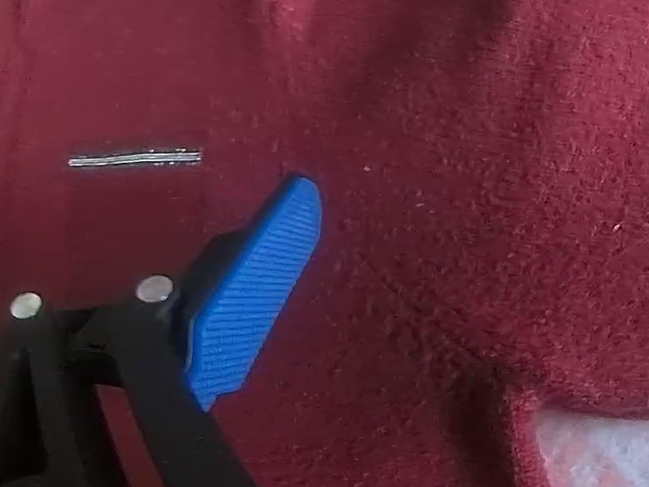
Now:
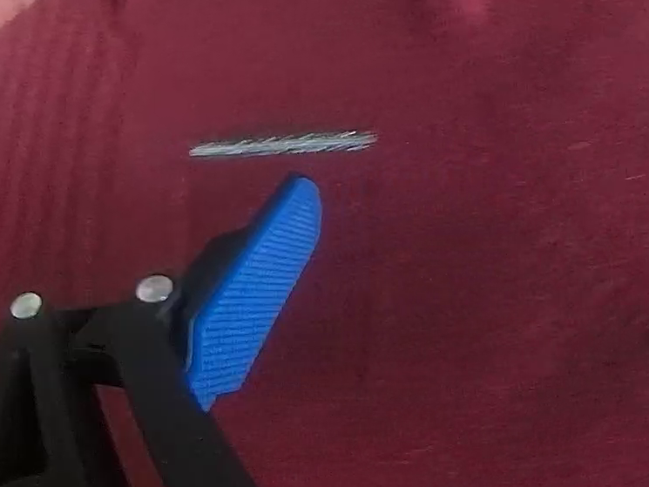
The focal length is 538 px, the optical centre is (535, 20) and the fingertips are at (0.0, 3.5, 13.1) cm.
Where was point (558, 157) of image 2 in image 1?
[353, 178]
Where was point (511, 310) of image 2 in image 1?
[308, 332]
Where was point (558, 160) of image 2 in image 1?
[353, 181]
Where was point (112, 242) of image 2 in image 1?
[12, 254]
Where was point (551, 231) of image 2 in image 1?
[344, 255]
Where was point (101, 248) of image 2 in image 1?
[4, 259]
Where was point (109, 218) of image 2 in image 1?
[10, 230]
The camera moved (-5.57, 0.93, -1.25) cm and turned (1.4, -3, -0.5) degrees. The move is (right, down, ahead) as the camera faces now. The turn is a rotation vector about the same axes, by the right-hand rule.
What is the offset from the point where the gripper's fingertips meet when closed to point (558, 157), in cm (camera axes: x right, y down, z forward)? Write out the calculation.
Same point in image 1: (353, 178)
Lens distortion: noticeable, but triangulation still works here
Corrected for the turn = (353, 178) rotated by (-1.4, 3, 0.5) degrees = (381, 188)
Shift in x = 381 − 558 = -177 px
Pixels from centre = 381 − 535 = -154 px
Depth = (focal length × move right − pixels from centre × move ahead) ÷ shift = (538 × (-5.57) − (-154) × (-1.25)) ÷ (-177) = (-2996.66 − 192.5) ÷ (-177) = -3189.16 ÷ (-177) = 18.0 cm
Right of the camera = (x − centre x) × depth ÷ focal length = (558 − 535) × 18.0 ÷ 538 = 0.8 cm
Down from the camera = (y − centre y) × depth ÷ focal length = (157 − 20) × 18.0 ÷ 538 = 4.6 cm
From the fingertips = (right, down, depth) − fingertips = (0.8, 4.6, 18.0) − (0.0, 3.5, 13.1) = (0.8, 1.1, 4.9) cm
Between the fingers? no
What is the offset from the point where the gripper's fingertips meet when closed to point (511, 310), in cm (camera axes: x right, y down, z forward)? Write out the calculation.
Same point in image 1: (308, 332)
Lens distortion: too large to triangulate
Estimated depth ≈ 14.7 cm
Right of the camera ≈ -0.7 cm
Down from the camera ≈ 8.8 cm
From the fingertips = (right, down, depth) − fingertips = (-0.7, 8.8, 14.7) − (0.0, 3.5, 13.1) = (-0.7, 5.3, 1.6) cm
Between the fingers? no
